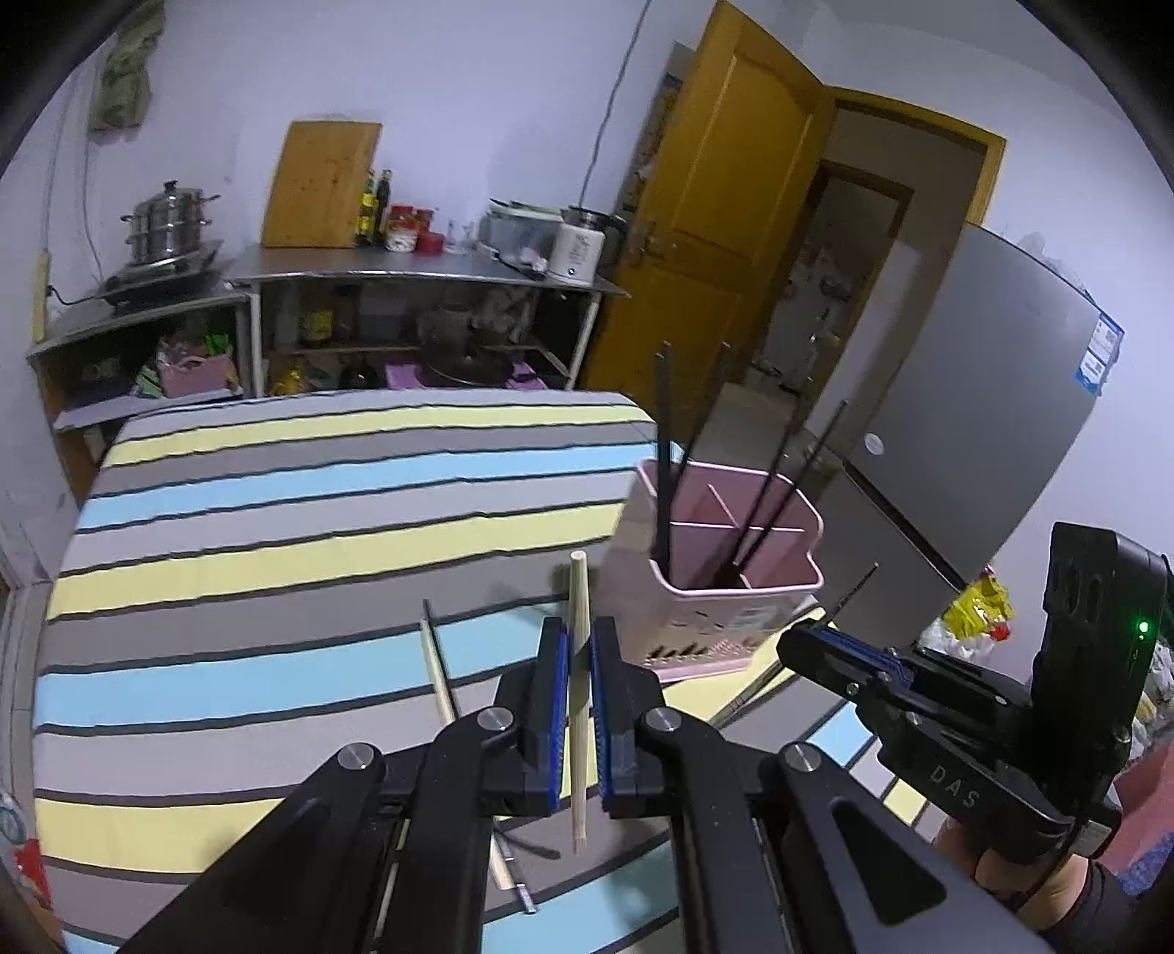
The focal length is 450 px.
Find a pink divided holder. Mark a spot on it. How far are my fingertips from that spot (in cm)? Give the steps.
Where the fingertips would meet: at (580, 629), depth ≈ 13.1 cm
Pink divided holder: at (682, 630), depth ≈ 29.3 cm
Forward = object depth - fingertip depth = 29.3 - 13.1 = 16.2 cm
Right of the fingertips ≈ 6.9 cm
Down from the fingertips ≈ 4.5 cm
Distance = √(forward² + right² + down²) = √(16.2² + 6.9² + 4.5²) = 18.2 cm
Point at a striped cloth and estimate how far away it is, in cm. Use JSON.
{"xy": [254, 555], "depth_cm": 30.1}
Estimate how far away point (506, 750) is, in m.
0.074
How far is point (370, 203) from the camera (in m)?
1.063
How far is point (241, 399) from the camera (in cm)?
91.9
